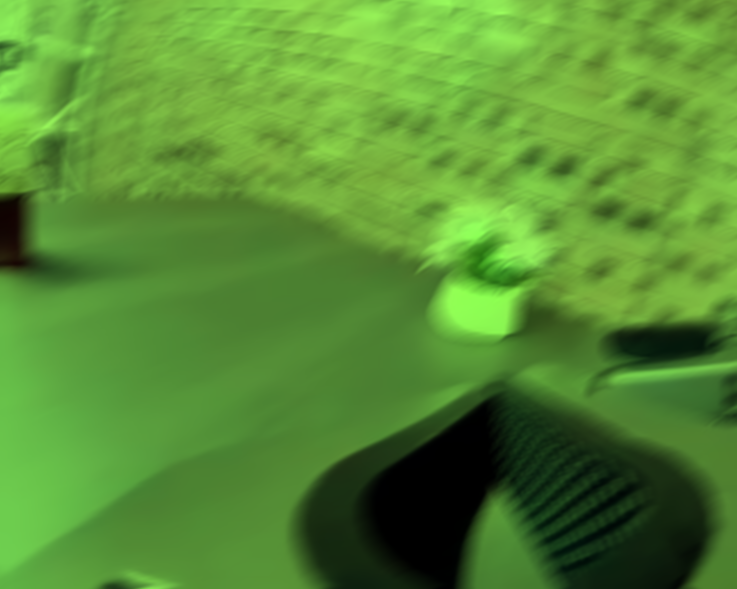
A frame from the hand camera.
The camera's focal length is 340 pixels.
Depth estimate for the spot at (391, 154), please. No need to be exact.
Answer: 77 cm
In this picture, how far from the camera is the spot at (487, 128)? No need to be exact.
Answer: 64 cm
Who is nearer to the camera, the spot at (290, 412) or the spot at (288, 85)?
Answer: The spot at (290, 412)
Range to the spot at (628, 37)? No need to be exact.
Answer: 42 cm
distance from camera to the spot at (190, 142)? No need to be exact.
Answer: 114 cm
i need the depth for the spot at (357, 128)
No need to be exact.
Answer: 80 cm
